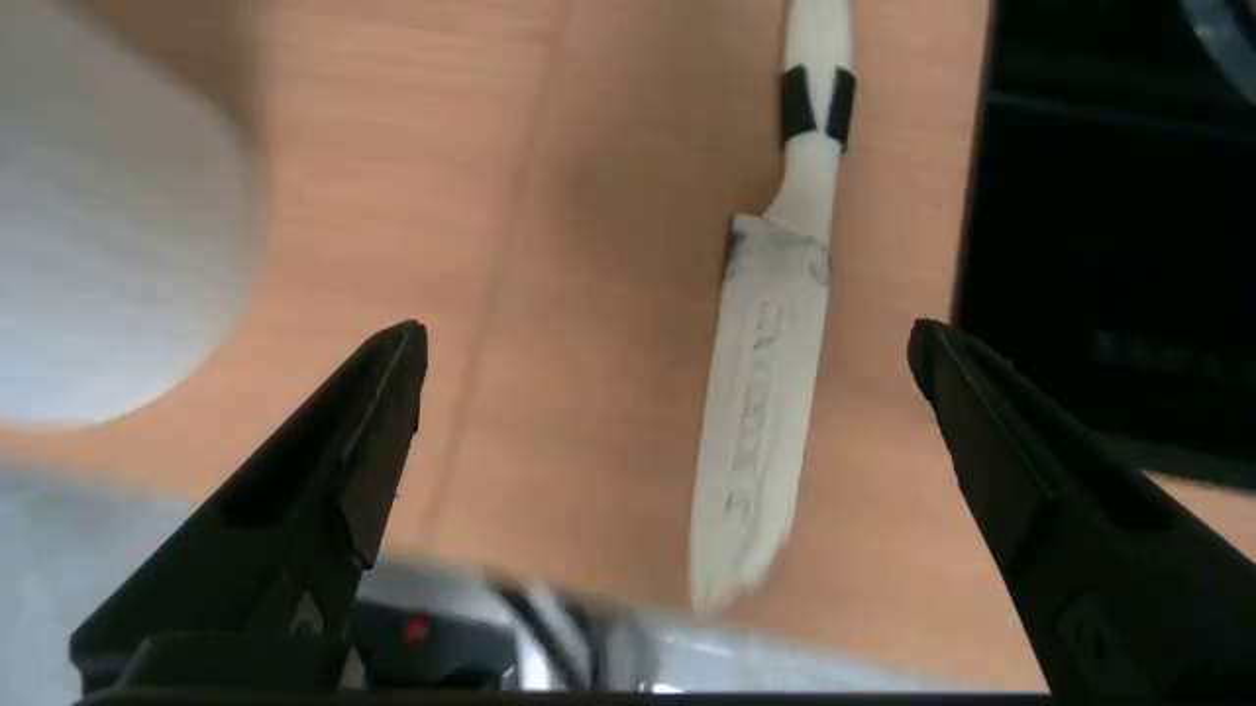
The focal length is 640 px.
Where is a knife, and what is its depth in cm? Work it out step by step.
Location: (774, 297)
Edge pixels: (721, 298), (825, 313)
Size in pixels = sqrt((825 - 721)**2 + (313 - 298)**2) = 105 px
True size ~ 4.6 cm
Depth = focal length * true size / size in pixels = 640 * 4.6 / 105 = 28.0 cm
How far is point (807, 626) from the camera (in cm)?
26.7
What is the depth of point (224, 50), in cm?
32.7
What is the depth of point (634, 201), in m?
0.299
